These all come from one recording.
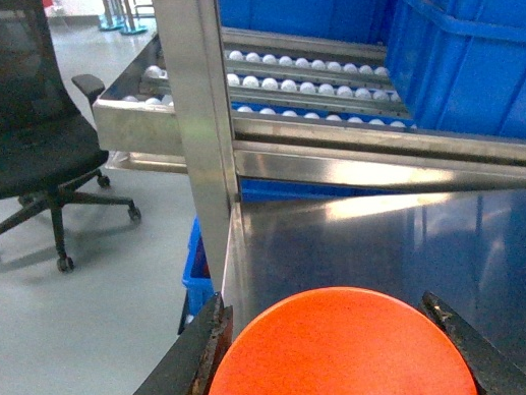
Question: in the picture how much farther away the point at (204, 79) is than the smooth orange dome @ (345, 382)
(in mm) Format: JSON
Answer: {"value_mm": 427}

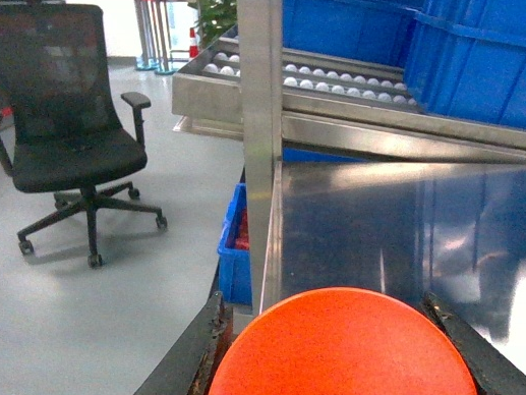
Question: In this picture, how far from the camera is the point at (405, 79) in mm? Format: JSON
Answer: {"value_mm": 1008}

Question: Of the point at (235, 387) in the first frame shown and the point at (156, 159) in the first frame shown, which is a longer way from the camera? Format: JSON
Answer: {"value": "point at (156, 159) in the first frame shown"}

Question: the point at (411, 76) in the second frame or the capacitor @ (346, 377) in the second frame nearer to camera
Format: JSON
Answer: {"value": "capacitor @ (346, 377) in the second frame"}

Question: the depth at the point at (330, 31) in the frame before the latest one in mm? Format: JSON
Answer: {"value_mm": 1007}

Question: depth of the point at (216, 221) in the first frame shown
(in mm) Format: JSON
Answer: {"value_mm": 619}

